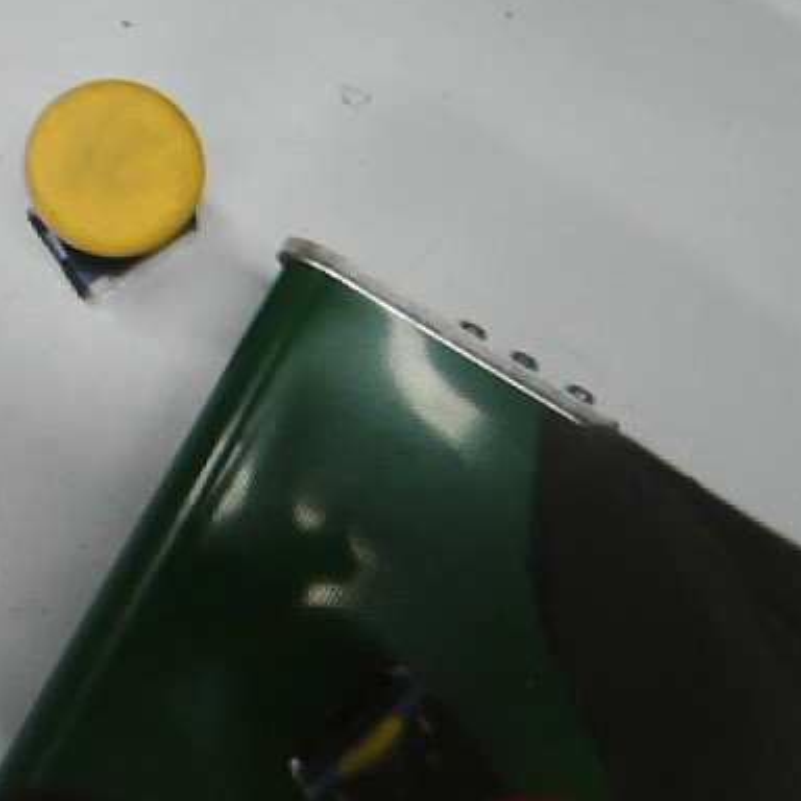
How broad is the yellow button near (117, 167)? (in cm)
That'd be about 3.7cm.
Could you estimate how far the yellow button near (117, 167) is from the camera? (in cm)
Maybe 21.7cm.
